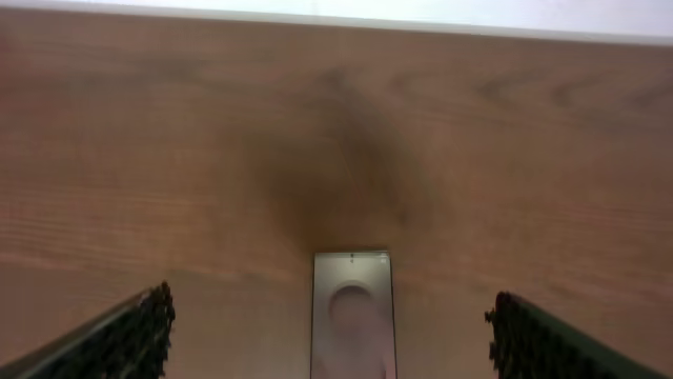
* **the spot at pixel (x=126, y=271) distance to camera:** 33.3 centimetres.
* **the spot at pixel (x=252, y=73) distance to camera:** 43.1 centimetres.
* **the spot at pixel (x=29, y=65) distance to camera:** 42.8 centimetres.
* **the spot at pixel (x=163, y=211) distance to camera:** 35.7 centimetres.
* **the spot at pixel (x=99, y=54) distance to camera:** 43.8 centimetres.
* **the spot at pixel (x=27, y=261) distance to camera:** 33.3 centimetres.
